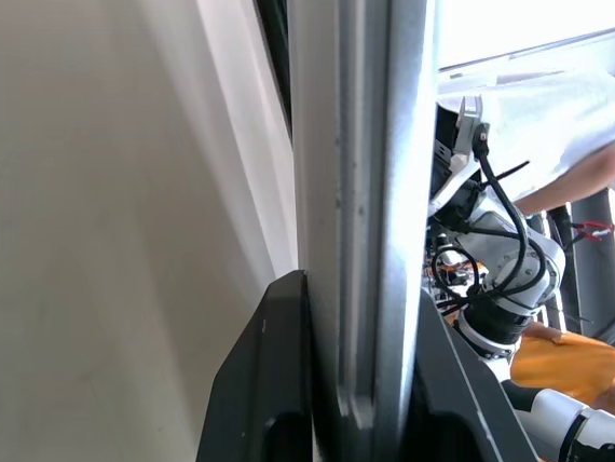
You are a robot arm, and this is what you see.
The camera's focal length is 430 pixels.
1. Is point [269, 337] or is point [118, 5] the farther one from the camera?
point [118, 5]
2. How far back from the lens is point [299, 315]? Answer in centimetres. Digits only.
7.2
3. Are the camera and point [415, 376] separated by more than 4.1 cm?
Yes
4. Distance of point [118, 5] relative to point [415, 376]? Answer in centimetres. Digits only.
19.5
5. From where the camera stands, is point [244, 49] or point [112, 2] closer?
point [112, 2]
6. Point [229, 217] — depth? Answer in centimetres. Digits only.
22.1
